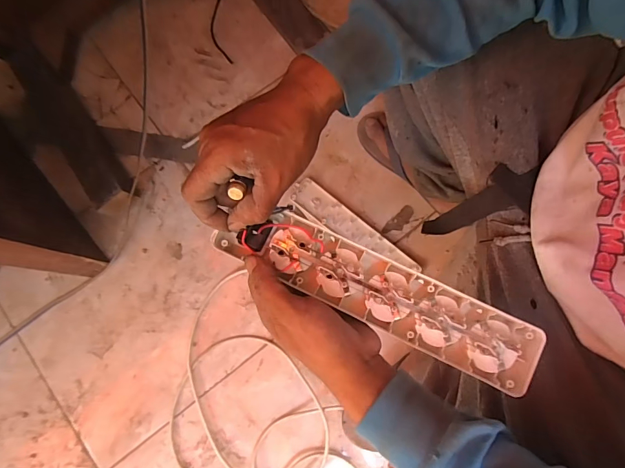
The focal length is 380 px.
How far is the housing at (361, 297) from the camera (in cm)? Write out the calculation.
Opposite edges: (217, 231), (529, 383)
Actual size ~ 29.1 cm
Apparent size = sqrt((529 - 217)**2 + (383 - 231)**2) = 347 px
Distance from the camera = focal length * actual size / apparent size = 380 * 29.1 / 347 = 31.9 cm
